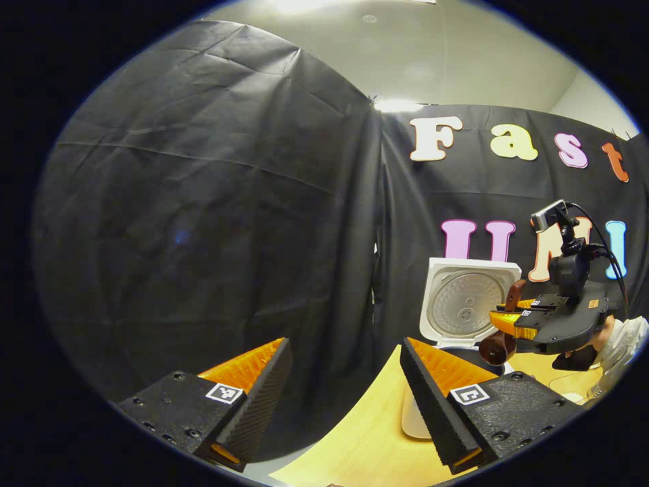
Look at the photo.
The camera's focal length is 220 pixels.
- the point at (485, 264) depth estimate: 37.9 cm
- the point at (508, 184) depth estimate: 62.1 cm
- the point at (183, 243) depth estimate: 33.5 cm
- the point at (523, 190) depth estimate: 57.2 cm
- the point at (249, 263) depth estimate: 45.1 cm
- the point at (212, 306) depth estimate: 38.2 cm
